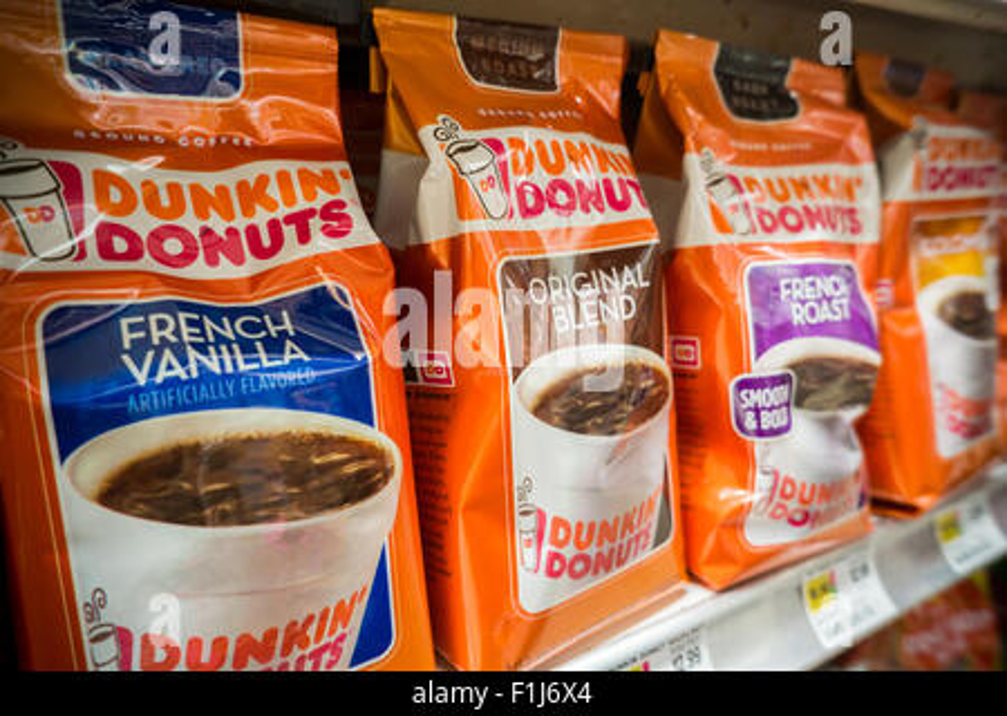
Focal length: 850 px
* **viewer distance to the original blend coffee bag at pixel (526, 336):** 26.9 centimetres
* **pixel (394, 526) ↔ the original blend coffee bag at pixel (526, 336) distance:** 7.1 centimetres
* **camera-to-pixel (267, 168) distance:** 25.8 centimetres
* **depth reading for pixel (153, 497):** 22.3 centimetres
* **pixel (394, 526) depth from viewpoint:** 25.5 centimetres
